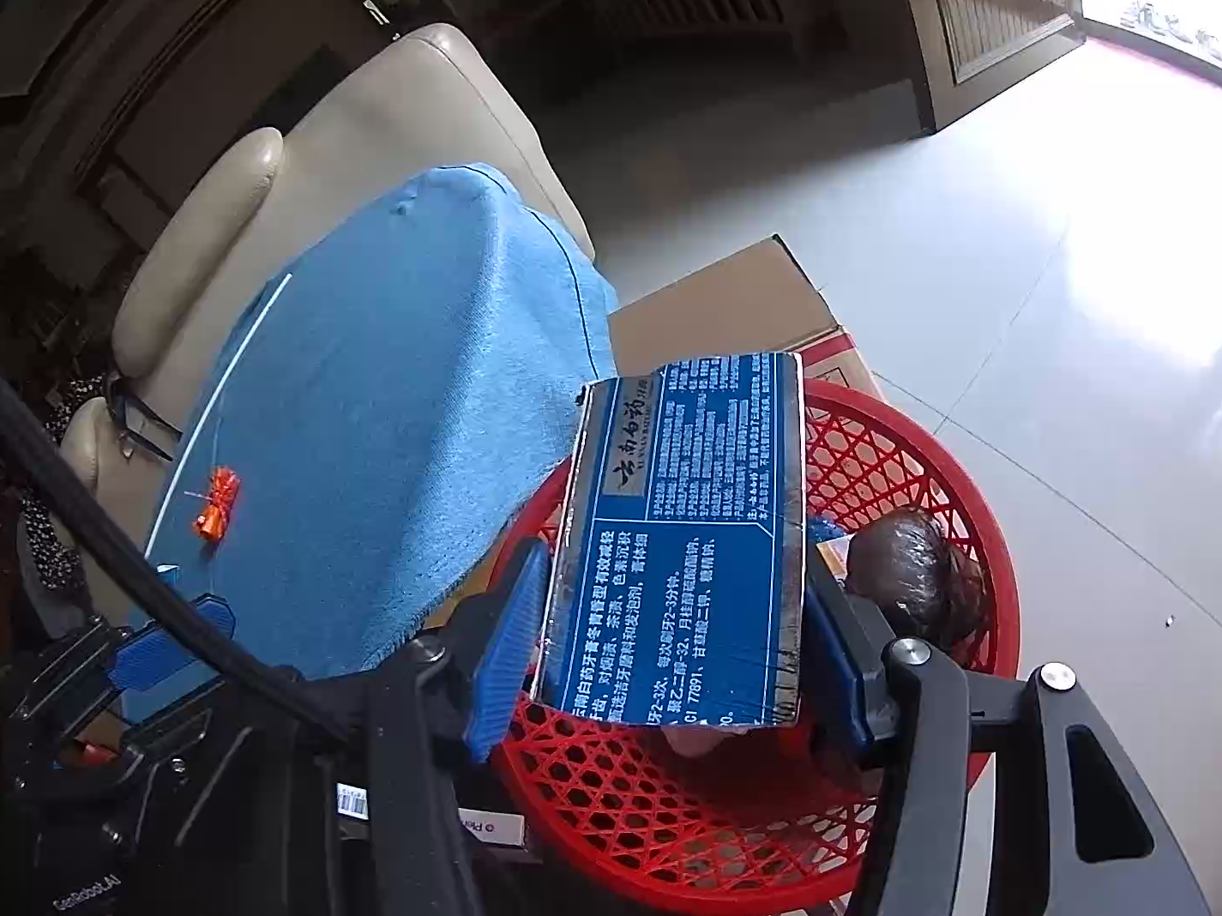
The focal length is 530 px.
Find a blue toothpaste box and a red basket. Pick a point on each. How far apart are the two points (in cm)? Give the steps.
Blue toothpaste box: pixel (685, 542), depth ≈ 11.0 cm
Red basket: pixel (908, 456), depth ≈ 20.7 cm
Offset across the image ≈ 10.1 cm
Depth offset = 20.7 − 11.0 = 9.7 cm
Distance = √(offset across the image² + depth offset²) = √(10.1² + 9.7²) = 14.0 cm
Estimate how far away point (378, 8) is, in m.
3.004
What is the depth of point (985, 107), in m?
1.044
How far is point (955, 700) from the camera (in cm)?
6.3
